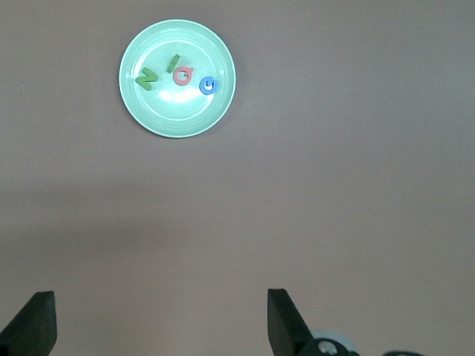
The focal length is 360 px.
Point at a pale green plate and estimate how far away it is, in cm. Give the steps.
Position in the image: (174, 110)
Opposite edges: (177, 19), (177, 137)
Size in the image = 137 - 19 = 118 px
Physical size ≈ 19.8 cm
Distance from the camera = focal length × physical size / size in the image = 360 × 19.8 / 118 = 60.4 cm
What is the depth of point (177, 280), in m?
0.67
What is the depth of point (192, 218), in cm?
65.6
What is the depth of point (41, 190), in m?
0.64
